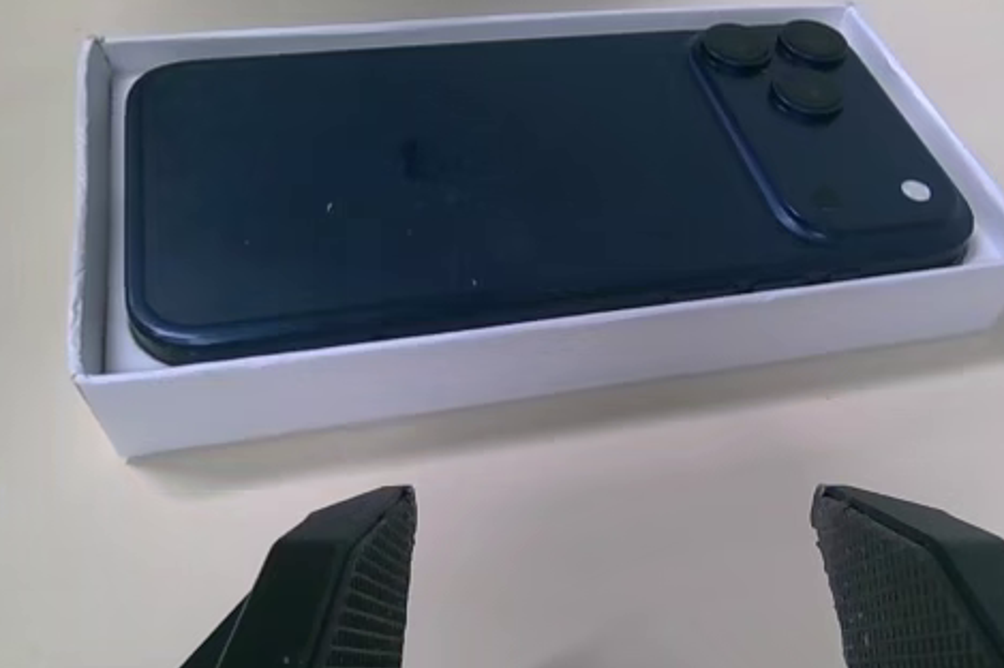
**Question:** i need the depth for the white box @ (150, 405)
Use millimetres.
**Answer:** About 134 mm from the camera.

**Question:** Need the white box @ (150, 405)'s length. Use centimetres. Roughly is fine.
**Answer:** Roughly 18 cm.

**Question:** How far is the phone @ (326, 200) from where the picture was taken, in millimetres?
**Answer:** The depth is 155 mm.

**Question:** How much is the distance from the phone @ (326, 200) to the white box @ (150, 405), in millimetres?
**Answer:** It comes to 50 mm.

